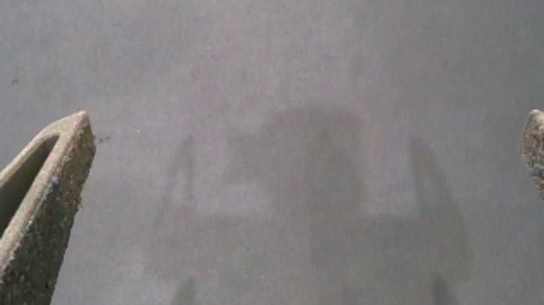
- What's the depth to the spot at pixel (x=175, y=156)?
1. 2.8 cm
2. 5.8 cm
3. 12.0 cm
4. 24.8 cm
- 4. 24.8 cm
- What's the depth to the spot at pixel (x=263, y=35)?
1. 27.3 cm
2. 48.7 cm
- 1. 27.3 cm
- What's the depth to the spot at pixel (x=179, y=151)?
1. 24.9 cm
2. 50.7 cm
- 1. 24.9 cm
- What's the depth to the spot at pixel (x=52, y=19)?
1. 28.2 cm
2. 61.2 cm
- 1. 28.2 cm
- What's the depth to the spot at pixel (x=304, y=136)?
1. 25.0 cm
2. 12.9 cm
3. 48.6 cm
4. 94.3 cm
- 1. 25.0 cm
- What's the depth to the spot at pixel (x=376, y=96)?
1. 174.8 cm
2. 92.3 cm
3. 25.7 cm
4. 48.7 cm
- 3. 25.7 cm
